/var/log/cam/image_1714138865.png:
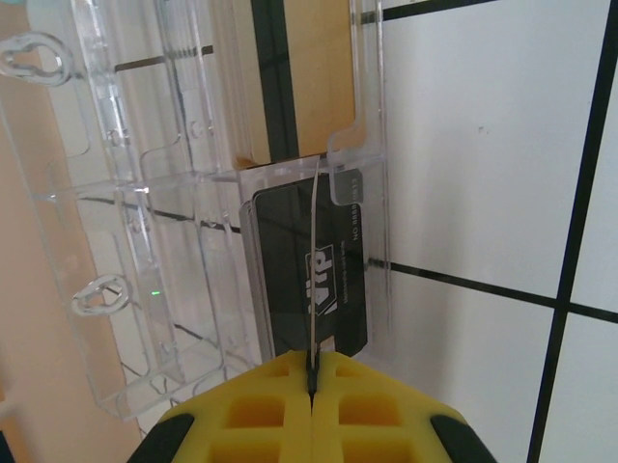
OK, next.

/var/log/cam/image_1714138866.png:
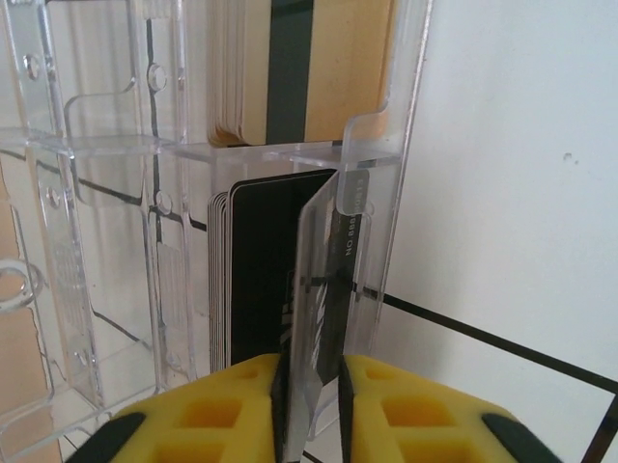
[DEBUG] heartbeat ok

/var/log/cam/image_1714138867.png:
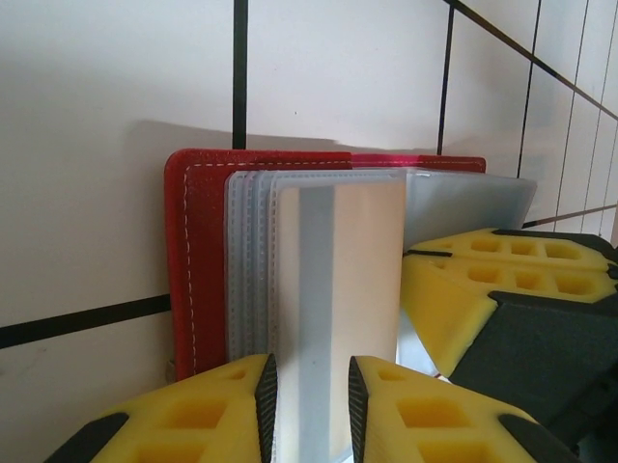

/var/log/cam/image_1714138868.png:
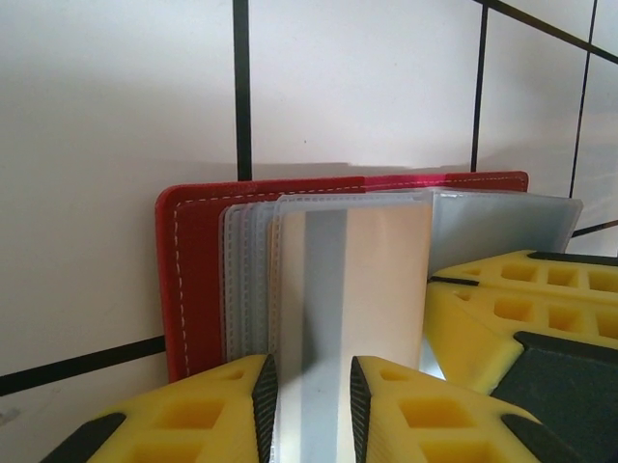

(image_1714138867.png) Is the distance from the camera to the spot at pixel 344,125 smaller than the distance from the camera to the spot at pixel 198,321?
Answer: no
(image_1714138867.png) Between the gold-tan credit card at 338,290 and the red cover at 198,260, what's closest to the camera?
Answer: red cover
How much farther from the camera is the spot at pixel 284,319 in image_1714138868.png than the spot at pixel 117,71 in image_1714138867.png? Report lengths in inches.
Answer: 0.8
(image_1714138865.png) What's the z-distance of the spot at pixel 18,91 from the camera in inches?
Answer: 13.7
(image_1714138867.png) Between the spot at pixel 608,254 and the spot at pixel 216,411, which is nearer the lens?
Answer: spot at pixel 216,411
